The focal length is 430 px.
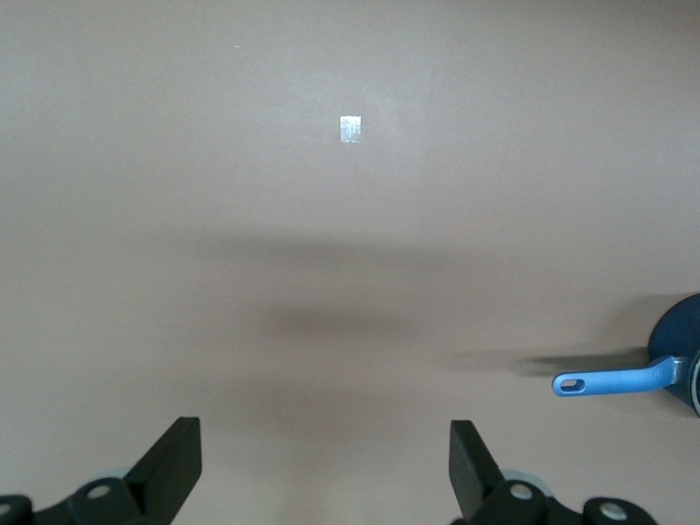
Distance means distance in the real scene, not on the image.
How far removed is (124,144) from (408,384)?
18.89 inches

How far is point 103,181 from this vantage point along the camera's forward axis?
1.714 feet

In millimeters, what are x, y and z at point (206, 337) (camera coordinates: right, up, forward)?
(-199, -95, 571)

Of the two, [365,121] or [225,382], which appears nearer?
[365,121]

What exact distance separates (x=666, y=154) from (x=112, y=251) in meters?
0.711

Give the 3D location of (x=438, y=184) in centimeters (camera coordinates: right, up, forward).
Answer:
(10.5, 10.3, 52.8)

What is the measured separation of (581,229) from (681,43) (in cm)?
23.6

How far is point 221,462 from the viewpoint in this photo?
61.6 centimetres

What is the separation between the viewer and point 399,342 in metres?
0.576

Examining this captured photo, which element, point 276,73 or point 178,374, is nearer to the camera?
point 276,73

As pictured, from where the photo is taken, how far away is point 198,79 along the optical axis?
0.497 m

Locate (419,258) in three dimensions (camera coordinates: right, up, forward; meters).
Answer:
(0.085, 0.011, 0.549)

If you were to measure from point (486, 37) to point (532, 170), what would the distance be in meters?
0.165

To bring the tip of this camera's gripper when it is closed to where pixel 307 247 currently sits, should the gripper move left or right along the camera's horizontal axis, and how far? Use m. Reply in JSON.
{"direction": "left", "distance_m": 0.048}

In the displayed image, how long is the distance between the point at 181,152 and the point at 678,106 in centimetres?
60.7

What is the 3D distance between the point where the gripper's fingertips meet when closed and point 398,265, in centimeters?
39.8

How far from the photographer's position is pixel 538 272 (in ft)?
1.821

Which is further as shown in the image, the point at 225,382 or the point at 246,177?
the point at 225,382

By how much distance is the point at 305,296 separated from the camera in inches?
22.02

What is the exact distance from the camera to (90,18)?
1.577ft

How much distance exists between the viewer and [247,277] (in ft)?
1.811

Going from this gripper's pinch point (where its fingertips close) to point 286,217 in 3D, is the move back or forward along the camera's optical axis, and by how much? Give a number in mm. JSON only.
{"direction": "forward", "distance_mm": 370}

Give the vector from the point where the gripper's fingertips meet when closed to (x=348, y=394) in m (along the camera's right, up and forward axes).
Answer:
(0.003, -0.115, 0.428)

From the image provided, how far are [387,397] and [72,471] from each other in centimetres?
47.7

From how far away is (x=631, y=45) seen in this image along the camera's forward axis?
19.38 inches
